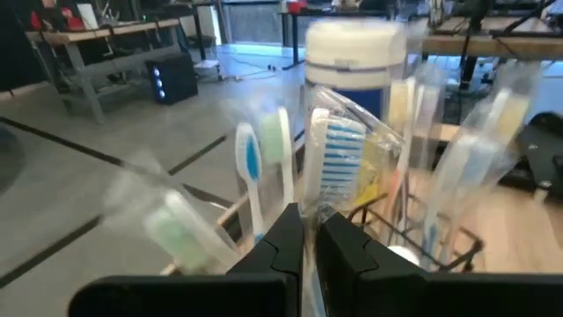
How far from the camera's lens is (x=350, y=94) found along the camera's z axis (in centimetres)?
28.4

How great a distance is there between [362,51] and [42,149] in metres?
3.058

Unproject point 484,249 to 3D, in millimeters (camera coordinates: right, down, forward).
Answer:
(215, 95, 302)

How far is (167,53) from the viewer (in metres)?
3.214

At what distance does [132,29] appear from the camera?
110.06 inches

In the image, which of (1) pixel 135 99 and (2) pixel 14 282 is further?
(1) pixel 135 99

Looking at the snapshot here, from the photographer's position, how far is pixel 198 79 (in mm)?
3776

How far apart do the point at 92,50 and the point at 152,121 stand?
0.879m

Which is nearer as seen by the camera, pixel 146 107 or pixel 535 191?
pixel 535 191

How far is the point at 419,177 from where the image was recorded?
20.4 centimetres

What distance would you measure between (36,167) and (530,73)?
9.460 feet

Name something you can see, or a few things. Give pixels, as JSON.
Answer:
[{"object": "clear toothbrush wrapper", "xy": [353, 158]}]

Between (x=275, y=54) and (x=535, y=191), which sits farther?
(x=275, y=54)

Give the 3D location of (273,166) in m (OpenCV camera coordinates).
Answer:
(-0.006, 0.003, 0.163)

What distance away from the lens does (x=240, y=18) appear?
486.2cm

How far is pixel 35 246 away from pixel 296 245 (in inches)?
77.84

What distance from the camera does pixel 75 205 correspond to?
1759 millimetres

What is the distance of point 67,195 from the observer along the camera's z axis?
1855mm
